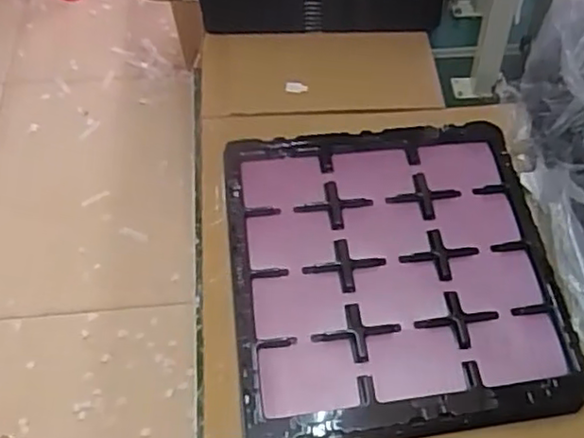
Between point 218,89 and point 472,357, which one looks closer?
point 472,357

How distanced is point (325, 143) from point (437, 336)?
0.280 meters

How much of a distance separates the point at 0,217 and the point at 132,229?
0.338 m

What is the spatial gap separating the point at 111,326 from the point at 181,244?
25.0 cm

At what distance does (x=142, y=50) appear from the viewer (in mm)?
2041

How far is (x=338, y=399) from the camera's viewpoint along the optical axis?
592 mm

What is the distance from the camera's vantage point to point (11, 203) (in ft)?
5.783

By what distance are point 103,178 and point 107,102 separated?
0.872ft

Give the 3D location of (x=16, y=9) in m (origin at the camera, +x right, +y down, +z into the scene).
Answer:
(-0.802, -0.611, 2.155)

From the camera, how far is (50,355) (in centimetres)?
149.8

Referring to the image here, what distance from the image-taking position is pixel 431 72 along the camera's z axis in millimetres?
880

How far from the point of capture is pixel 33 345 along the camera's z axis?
1.516 metres

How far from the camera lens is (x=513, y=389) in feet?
1.906

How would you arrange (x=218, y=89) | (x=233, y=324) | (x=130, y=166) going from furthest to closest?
(x=130, y=166), (x=218, y=89), (x=233, y=324)

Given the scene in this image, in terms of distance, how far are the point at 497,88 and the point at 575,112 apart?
198mm

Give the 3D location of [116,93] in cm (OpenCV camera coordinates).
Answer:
(-48.1, -34.6, 196.6)

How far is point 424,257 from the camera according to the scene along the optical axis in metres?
0.680

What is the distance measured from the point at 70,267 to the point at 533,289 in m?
1.258

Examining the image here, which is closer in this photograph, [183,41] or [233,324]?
[233,324]

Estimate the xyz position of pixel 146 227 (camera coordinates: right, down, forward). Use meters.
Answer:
(-0.349, 0.026, 1.659)

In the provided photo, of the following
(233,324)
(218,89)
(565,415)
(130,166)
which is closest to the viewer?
(565,415)

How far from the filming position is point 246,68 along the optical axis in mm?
924

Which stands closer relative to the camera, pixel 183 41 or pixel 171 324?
pixel 171 324
